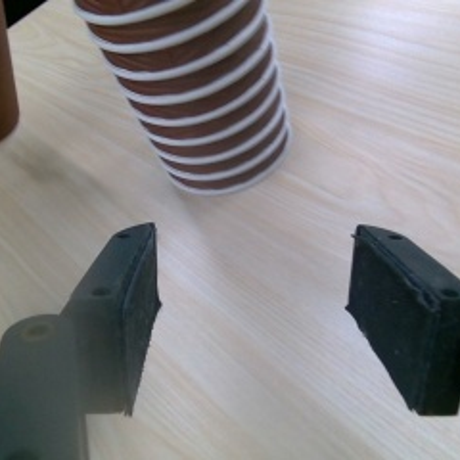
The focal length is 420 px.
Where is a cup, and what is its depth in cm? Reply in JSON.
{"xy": [188, 50], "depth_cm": 18.3}
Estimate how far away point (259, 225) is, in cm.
23.6
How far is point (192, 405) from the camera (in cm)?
19.1
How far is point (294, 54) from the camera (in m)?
0.32
